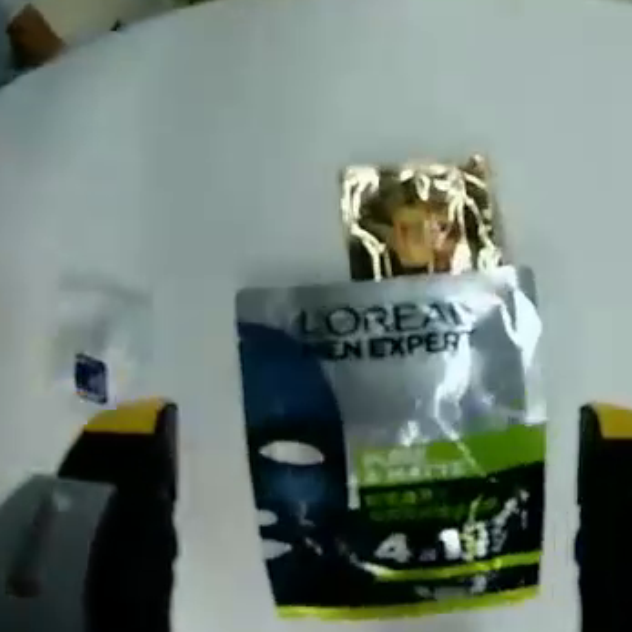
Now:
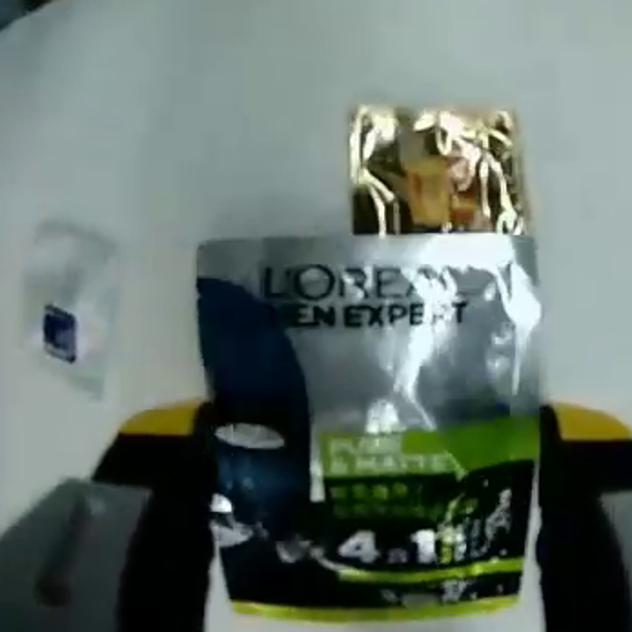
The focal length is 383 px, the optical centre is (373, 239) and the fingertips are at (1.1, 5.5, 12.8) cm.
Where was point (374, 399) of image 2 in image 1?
[399, 417]
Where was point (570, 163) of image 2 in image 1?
[546, 195]
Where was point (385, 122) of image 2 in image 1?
[370, 179]
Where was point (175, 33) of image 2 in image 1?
[175, 98]
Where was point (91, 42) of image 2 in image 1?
[93, 105]
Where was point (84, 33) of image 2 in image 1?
[84, 95]
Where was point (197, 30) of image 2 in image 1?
[195, 95]
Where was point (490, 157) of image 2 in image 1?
[467, 200]
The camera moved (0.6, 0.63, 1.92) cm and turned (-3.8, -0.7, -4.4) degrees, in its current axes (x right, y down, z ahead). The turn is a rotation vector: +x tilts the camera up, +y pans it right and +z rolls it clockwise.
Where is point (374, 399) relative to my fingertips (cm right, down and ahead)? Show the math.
Match in image 1: (399, 417)
Lens distortion: significant, but it mostly cancels in the depth
Without the rotation = (399, 417) rotated by (3.8, 0.7, 4.4) degrees = (391, 389)
Parallax in x = 391 - 374 = 17 px
Pixels from centre = 391 - 373 = 18 px
Depth = (focal length * move right - pixels from centre * move ahead) / parallax = (383 * 0.6 - 18 * 1.92) / 17 = (229.8 - 34.56) / 17 = 195.24 / 17 = 11.5 cm
Right of the camera ~ 0.0 cm
Down from the camera ~ 5.1 cm
Offset = (right, down, depth) - fingertips = (0.0, 5.1, 11.5) - (1.1, 5.5, 12.8) = (-1.1, -0.4, -1.3) cm
Is that point where the fingertips would close? yes
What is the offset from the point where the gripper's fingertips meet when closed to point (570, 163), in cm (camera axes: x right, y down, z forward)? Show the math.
Match in image 1: (546, 195)
Lens distortion: too large to triangulate
Depth by eye ~ 13.3 cm
Right of the camera ~ 7.7 cm
Down from the camera ~ -3.0 cm
Offset = (right, down, depth) - fingertips = (7.7, -3.0, 13.3) - (1.1, 5.5, 12.8) = (6.6, -8.5, 0.5) cm
Is that point where the fingertips would close? no
